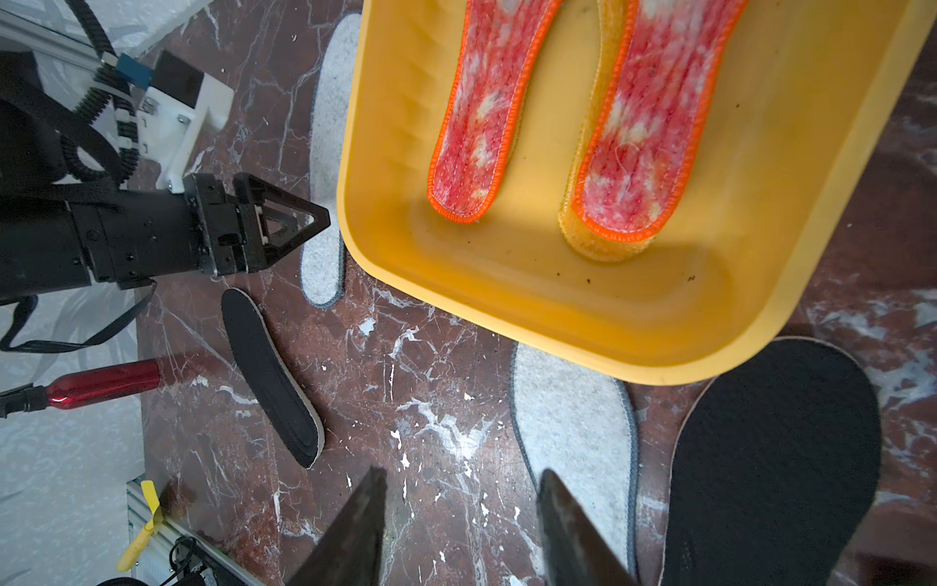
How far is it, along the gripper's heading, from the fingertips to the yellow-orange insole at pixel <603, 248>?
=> 136 millimeters
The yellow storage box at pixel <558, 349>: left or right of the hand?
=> right
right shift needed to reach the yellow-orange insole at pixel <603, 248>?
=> yes
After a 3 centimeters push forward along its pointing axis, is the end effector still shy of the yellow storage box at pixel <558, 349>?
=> yes
